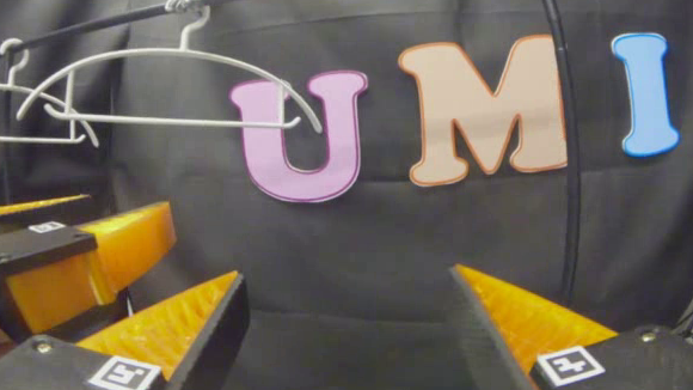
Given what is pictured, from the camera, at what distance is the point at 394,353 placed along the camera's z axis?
2.610 ft

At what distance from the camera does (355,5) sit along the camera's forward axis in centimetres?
70.5

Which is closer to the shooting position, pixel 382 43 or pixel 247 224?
pixel 382 43

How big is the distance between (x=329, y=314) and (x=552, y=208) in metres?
0.53

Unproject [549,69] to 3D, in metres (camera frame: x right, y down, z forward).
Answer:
(0.412, -0.263, 0.654)

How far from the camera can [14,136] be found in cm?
62.6

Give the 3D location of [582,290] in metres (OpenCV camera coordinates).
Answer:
(0.514, 0.269, 0.716)

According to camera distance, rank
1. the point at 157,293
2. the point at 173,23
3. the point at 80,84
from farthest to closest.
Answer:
the point at 157,293 → the point at 173,23 → the point at 80,84

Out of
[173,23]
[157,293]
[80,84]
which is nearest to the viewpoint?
[80,84]

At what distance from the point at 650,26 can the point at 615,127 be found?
307 mm

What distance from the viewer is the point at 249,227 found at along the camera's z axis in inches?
32.33

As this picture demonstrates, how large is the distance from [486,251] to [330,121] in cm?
44.3

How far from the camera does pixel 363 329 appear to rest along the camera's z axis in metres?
0.80

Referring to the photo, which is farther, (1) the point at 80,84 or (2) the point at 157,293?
(2) the point at 157,293

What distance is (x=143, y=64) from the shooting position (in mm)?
752

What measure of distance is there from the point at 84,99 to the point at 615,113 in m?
1.17

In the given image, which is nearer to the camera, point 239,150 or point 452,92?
point 452,92

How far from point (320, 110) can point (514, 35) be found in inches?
17.28

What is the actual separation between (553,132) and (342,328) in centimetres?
64.1

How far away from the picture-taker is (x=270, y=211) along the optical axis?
81.0 centimetres

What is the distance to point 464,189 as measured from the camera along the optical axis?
73.8 centimetres

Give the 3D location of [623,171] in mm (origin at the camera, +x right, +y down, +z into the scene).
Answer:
(592, -21, 670)

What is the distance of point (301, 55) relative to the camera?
0.75m
